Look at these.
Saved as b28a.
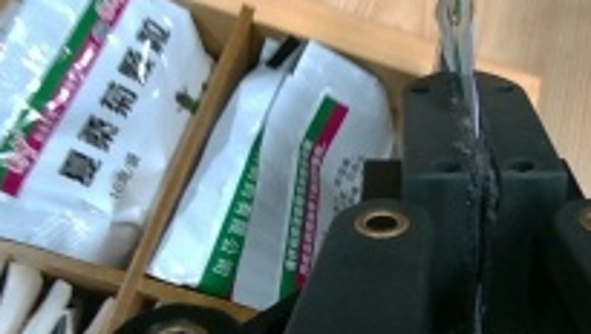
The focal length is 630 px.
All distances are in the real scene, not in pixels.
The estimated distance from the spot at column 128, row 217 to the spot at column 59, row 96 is 1.2 inches.
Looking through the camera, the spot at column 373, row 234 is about 3.0 inches away.
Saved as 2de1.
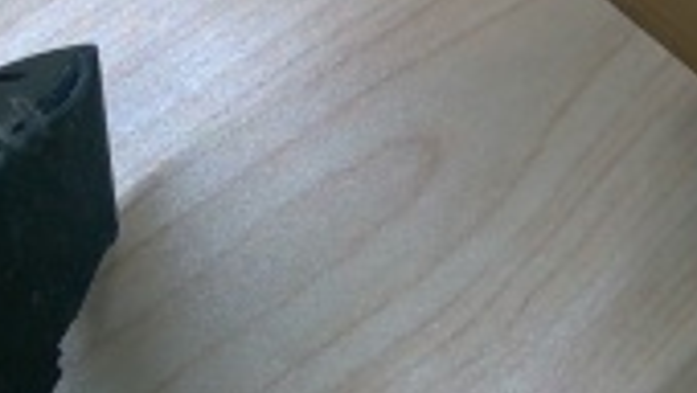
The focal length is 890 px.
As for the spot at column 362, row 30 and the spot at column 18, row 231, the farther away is the spot at column 362, row 30.
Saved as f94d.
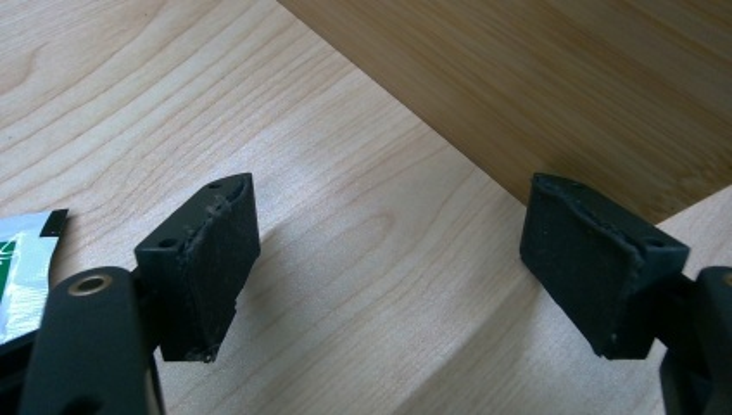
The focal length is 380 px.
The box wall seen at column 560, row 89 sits 3.0 inches from the camera.
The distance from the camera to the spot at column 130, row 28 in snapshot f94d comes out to 5.4 inches.
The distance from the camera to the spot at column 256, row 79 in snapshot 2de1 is 4.3 inches.
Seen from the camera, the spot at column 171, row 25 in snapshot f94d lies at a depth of 5.4 inches.
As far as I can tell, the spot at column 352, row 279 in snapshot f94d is 3.9 inches from the camera.
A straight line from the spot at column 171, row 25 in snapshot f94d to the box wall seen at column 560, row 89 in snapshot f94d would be 5.3 inches long.
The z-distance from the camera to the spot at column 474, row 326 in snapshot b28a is 3.4 inches.
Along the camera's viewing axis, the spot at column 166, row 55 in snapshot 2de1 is 4.4 inches out.
